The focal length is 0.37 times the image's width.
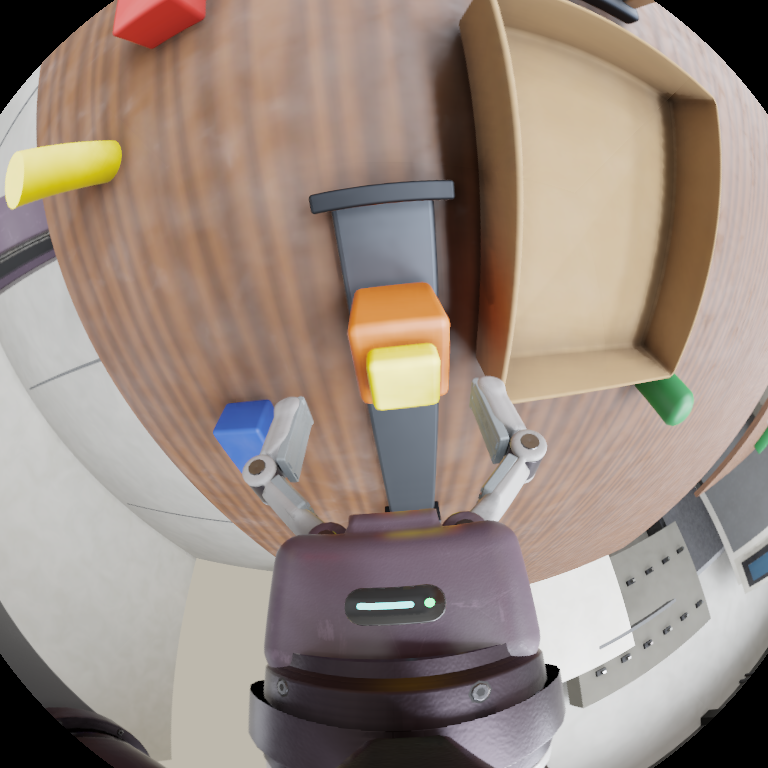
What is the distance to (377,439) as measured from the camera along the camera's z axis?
256 mm

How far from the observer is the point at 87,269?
139 millimetres

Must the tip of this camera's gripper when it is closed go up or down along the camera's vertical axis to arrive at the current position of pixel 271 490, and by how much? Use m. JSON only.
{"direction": "down", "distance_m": 0.027}

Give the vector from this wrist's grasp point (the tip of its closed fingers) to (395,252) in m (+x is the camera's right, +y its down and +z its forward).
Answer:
(0.005, -0.085, 0.035)

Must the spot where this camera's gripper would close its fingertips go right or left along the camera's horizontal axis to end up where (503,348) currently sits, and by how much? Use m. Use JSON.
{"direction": "right", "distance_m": 0.067}

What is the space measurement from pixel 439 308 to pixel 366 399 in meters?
0.060

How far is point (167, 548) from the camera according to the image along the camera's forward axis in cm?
308.5

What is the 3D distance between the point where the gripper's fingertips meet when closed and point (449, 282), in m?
0.105

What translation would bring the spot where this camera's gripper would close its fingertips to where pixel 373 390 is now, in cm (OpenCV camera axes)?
(-0.7, -0.4, 0.5)

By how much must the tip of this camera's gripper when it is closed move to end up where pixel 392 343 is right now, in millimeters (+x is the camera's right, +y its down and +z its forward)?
(2, -25, 8)

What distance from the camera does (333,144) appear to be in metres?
0.121

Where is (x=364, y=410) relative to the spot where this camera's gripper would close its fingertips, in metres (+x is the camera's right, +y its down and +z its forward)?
(-0.019, 0.017, 0.129)

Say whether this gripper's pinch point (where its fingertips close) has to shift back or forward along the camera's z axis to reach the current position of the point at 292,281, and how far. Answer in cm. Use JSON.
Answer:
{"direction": "forward", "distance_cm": 5.5}

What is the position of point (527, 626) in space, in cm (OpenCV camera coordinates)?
(2.7, 4.5, 3.4)

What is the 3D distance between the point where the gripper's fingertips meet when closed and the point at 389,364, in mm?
15

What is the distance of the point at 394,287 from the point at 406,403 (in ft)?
0.237

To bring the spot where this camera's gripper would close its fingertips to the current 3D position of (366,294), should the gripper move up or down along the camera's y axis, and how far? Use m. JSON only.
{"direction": "up", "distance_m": 0.058}

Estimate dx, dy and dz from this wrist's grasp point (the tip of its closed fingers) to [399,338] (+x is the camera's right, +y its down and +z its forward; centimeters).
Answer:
(0.5, -2.7, 0.6)

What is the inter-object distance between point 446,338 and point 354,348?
0.043 meters

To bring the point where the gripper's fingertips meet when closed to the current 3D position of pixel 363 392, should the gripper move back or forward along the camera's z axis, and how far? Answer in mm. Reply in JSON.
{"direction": "forward", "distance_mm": 26}
